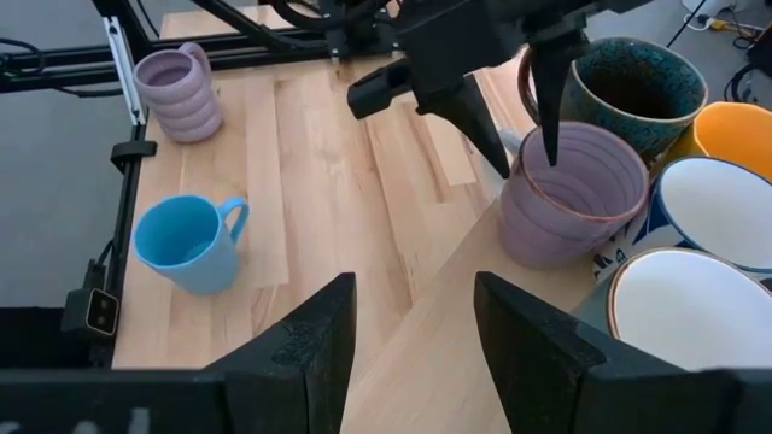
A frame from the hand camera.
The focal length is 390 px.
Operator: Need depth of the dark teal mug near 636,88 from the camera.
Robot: 33.8 centimeters.
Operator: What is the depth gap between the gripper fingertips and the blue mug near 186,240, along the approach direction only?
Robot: 32.6 centimeters.
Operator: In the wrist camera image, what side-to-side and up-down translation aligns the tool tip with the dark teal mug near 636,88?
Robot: Right by 21.0 centimeters / up by 4.4 centimeters.
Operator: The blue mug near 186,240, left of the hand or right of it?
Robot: Left.
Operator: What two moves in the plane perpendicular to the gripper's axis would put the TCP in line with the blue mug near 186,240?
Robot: Left by 24.5 centimeters / down by 13.0 centimeters.
